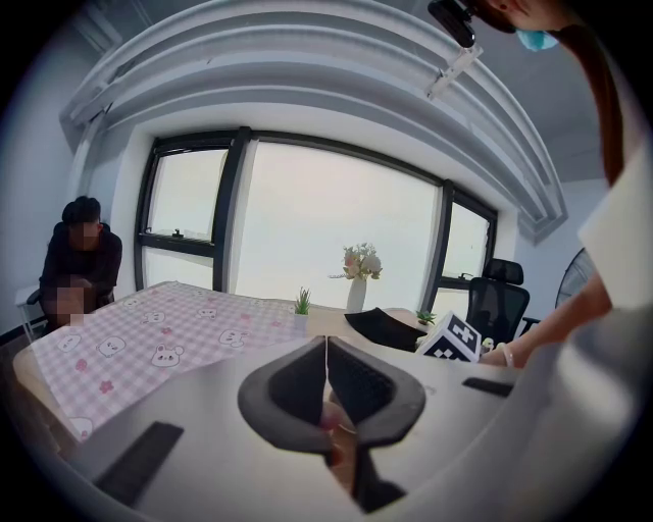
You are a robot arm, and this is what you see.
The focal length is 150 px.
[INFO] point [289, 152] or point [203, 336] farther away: Point [289, 152].
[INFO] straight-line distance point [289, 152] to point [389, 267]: 117.6 centimetres.
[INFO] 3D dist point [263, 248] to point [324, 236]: 45.1 centimetres.
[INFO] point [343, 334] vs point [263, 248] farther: Point [263, 248].
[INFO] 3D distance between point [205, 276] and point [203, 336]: 86.2 centimetres.
